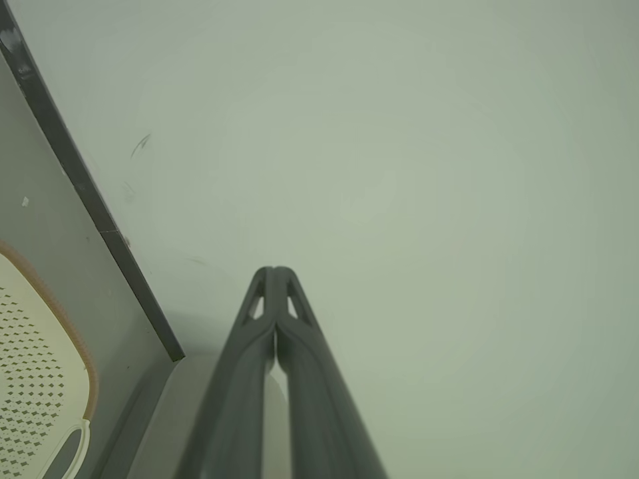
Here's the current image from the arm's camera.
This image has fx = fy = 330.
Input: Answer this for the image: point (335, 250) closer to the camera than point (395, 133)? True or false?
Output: False
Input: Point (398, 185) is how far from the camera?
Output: About 51.1 cm
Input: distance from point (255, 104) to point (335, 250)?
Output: About 27.2 cm
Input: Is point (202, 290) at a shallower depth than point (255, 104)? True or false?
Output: False
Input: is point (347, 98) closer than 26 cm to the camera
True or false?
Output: False
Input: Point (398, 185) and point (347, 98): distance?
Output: About 15.1 cm
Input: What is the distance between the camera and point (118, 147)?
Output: About 50.7 cm
